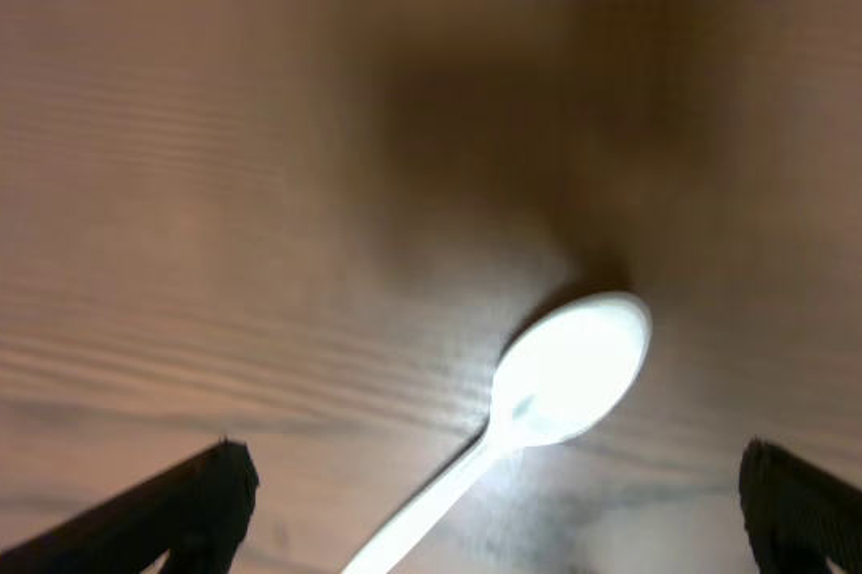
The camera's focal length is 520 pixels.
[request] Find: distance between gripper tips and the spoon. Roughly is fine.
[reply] 8 centimeters.
